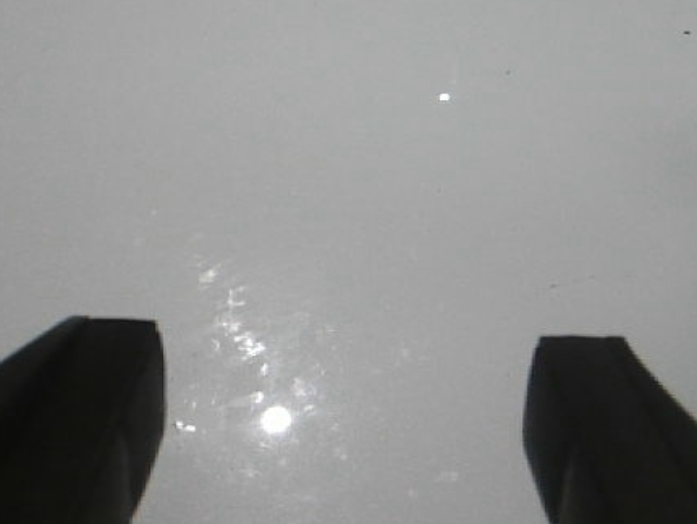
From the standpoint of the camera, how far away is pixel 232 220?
0.476m

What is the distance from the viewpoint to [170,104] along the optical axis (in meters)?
0.548

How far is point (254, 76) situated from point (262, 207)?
0.136 m

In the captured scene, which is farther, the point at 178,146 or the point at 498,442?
the point at 178,146

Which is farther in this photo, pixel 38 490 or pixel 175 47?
pixel 175 47

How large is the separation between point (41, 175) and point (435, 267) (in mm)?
252

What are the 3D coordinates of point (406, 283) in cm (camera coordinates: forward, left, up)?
(44.8, -3.3, -1.2)

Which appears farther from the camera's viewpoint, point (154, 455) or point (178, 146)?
point (178, 146)

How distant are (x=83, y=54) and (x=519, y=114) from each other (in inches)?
12.73

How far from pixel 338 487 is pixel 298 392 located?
0.053 meters

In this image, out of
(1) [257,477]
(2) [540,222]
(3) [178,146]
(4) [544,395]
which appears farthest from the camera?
(3) [178,146]

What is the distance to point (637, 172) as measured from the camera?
51.4cm

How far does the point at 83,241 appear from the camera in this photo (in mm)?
462

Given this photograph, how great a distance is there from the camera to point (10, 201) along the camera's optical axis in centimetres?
48.2

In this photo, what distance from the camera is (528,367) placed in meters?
0.414

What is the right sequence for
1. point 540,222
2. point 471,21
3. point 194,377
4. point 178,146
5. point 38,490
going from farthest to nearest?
point 471,21, point 178,146, point 540,222, point 194,377, point 38,490

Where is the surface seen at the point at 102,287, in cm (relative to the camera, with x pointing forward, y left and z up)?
(44.0, 13.5, -1.3)

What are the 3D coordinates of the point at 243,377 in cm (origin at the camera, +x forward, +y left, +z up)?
(40.5, 5.3, -5.8)

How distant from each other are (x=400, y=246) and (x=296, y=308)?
0.244 ft

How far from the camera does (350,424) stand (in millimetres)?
391

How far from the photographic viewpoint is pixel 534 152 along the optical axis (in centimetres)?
52.3

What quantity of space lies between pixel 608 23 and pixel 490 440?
15.61 inches

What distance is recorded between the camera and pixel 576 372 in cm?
10.2
